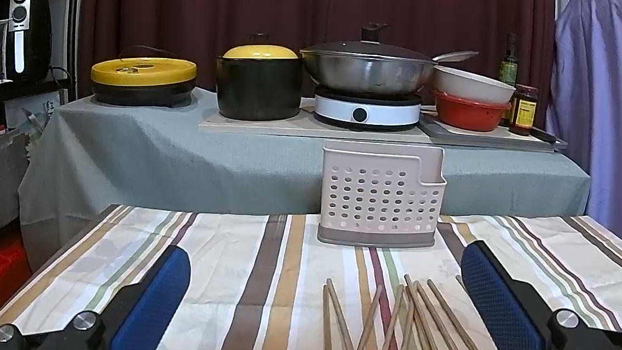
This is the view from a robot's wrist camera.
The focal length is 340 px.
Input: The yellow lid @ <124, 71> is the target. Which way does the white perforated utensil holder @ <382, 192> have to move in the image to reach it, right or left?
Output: Left
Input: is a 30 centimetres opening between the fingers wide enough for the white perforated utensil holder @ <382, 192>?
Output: Yep
